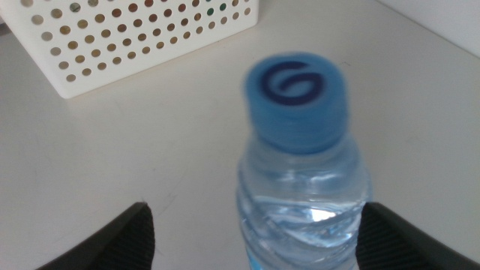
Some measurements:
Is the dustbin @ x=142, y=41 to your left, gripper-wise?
yes
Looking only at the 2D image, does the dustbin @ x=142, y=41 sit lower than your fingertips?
no
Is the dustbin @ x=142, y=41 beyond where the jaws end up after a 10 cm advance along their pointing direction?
yes
